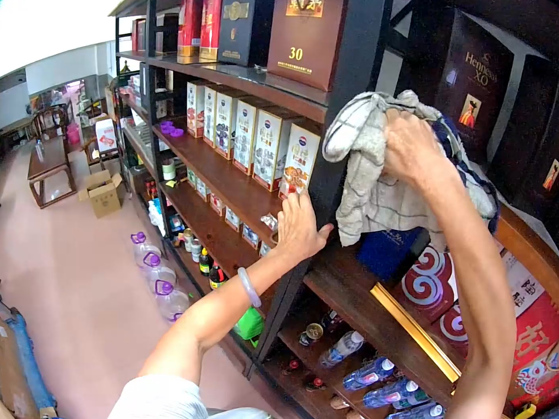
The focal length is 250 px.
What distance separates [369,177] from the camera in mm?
275

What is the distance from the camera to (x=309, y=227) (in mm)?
405

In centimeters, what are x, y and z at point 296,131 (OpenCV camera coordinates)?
(4.4, -19.5, 59.3)

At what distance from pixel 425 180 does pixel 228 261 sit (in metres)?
0.845

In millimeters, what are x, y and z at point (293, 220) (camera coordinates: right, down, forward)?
(25, 18, 419)

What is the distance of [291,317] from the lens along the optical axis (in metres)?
0.722

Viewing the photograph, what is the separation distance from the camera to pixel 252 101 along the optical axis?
2.119 ft

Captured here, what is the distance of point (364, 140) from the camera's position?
0.258m

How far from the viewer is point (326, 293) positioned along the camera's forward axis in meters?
0.511

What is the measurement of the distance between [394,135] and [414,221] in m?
0.127

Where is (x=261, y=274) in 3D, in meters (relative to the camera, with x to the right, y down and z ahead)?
(-0.027, 0.098, 0.360)

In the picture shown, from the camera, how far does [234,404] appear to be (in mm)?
1225

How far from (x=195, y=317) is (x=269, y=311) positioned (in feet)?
1.673

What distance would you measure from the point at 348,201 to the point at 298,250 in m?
0.121

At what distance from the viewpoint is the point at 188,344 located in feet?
0.882

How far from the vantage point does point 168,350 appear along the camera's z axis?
239mm
